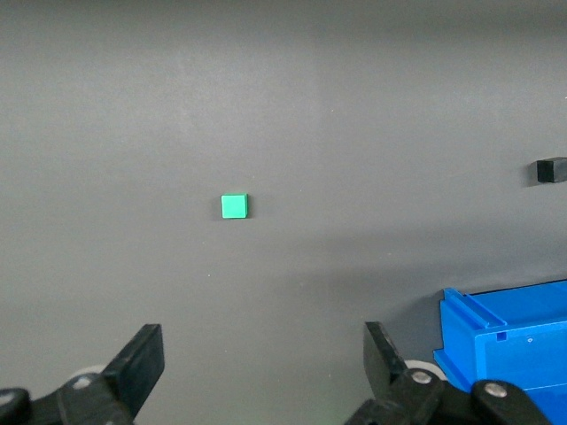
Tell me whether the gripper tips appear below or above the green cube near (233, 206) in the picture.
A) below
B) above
A)

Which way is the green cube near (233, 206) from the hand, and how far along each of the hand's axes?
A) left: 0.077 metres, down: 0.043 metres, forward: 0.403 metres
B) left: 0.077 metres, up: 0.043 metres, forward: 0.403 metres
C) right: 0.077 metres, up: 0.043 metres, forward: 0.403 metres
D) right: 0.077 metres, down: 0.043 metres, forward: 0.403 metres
B)

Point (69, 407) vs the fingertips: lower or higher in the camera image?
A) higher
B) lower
B)

